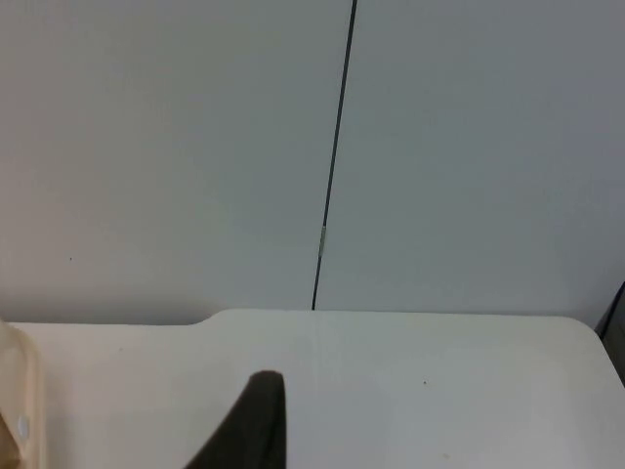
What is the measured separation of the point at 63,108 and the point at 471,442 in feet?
1.788

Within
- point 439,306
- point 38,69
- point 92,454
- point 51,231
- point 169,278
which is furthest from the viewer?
point 439,306

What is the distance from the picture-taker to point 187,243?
2.293 feet

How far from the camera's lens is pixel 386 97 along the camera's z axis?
0.586m

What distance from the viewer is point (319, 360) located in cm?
72.5

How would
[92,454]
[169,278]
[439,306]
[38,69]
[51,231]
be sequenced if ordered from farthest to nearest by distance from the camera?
1. [439,306]
2. [169,278]
3. [51,231]
4. [92,454]
5. [38,69]

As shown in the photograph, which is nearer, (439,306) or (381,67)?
(381,67)

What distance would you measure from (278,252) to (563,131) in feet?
1.117

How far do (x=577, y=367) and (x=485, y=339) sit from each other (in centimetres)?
11.5

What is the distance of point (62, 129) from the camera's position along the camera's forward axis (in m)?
0.590

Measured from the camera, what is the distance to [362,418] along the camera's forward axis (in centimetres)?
66.9

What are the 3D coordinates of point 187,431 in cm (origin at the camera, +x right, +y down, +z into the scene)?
(-13.2, 19.2, 63.7)

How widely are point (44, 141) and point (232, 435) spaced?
0.588 metres

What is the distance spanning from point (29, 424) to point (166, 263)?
10.96 inches

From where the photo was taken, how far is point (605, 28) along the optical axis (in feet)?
1.814

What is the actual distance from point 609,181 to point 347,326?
35.2cm

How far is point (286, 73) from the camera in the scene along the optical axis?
563 millimetres

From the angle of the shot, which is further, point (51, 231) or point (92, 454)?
point (51, 231)

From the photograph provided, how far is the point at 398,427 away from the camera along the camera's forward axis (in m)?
0.664

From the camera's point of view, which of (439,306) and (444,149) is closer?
(444,149)

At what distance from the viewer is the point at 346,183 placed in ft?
2.147

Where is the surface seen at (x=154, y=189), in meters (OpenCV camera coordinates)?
(-0.169, -0.068, 0.644)

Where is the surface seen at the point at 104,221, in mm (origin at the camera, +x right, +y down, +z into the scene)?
(-231, -34, 670)
